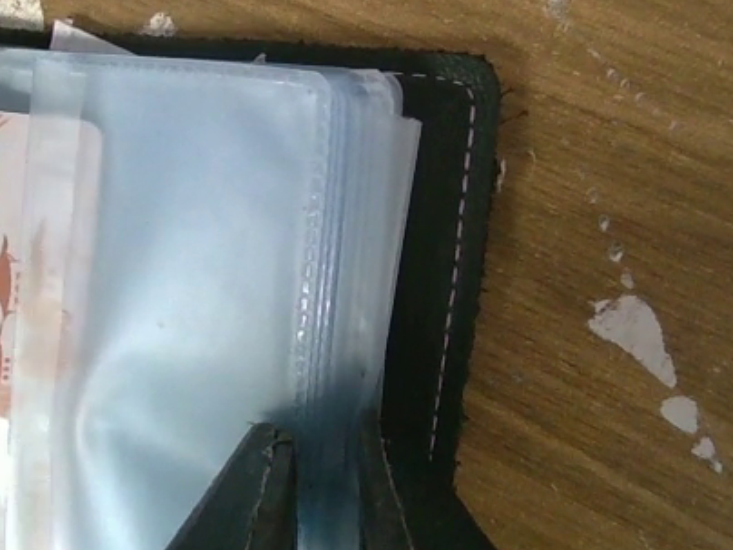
| Euclidean the spot at (122, 236)–the black cover at (441, 235) | 42 millimeters |
| dist the spot at (478, 445) to the spot at (418, 216) | 33 millimeters |
| the spot at (478, 445) z distance from camera | 102 millimeters |
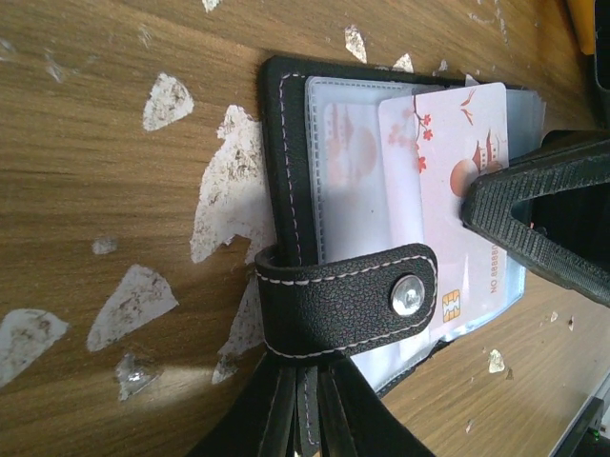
| Euclidean the spot at (119, 169)–the red-and-white credit card at (434, 162) | 90 millimeters |
| dist the spot at (139, 274) to the spot at (481, 347) | 179 millimeters |
| the red-and-white credit card at (434, 162) z distance from camera | 117 millimeters |
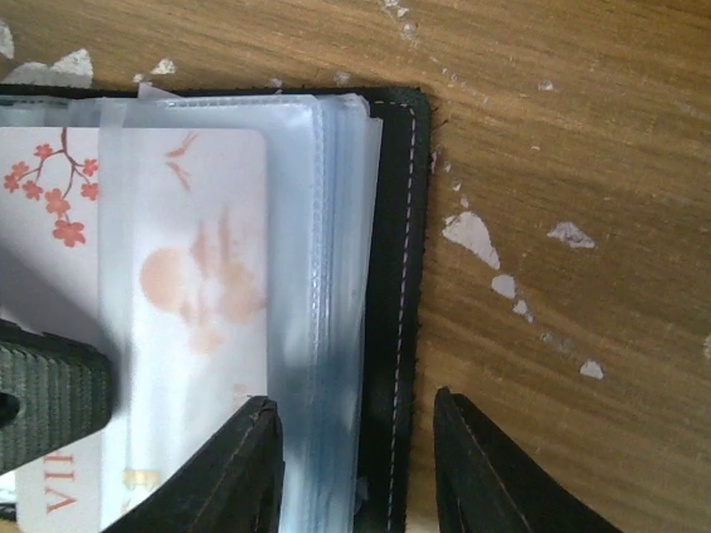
| Euclidean the card holder at (398, 265)–the credit card at (141, 316) | 52 millimeters |
| dist the spot at (215, 243) to the spot at (437, 258) | 44 millimeters |
| the spot at (678, 518) z distance from camera | 95 millimeters |
